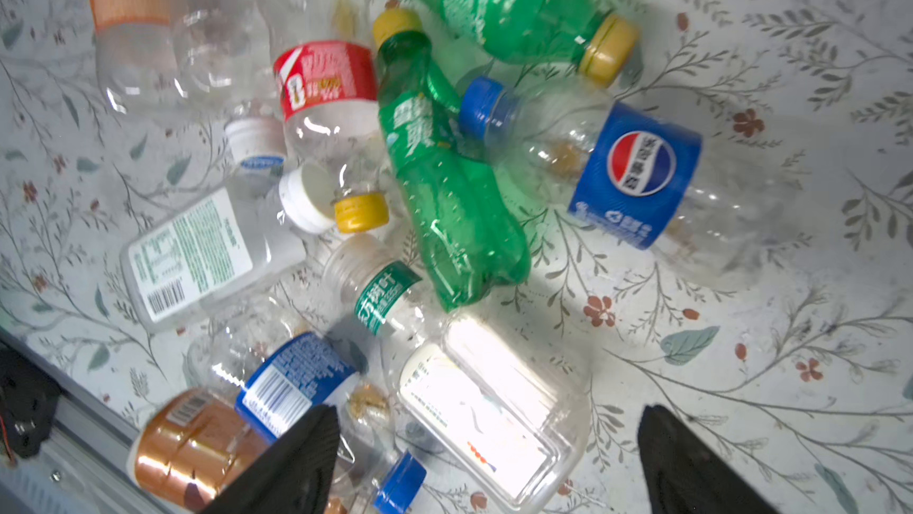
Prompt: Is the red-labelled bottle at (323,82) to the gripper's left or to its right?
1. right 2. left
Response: 2

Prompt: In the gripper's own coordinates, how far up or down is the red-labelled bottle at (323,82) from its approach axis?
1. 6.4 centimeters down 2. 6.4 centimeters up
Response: 2

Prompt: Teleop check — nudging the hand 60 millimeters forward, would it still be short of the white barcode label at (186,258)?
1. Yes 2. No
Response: 1

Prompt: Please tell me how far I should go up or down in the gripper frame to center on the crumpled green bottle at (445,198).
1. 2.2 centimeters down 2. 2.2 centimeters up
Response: 2

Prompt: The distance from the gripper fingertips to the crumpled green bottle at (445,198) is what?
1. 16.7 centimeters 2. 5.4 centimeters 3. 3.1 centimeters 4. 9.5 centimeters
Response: 4

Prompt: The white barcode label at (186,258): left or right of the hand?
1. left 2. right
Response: 1

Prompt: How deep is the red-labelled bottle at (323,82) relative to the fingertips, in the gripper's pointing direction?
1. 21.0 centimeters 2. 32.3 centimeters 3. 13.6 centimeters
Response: 3

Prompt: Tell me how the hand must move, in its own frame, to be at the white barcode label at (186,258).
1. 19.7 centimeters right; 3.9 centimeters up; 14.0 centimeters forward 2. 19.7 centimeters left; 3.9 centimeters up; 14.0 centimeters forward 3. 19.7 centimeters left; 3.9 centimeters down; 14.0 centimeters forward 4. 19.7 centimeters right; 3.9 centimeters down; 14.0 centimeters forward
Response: 3

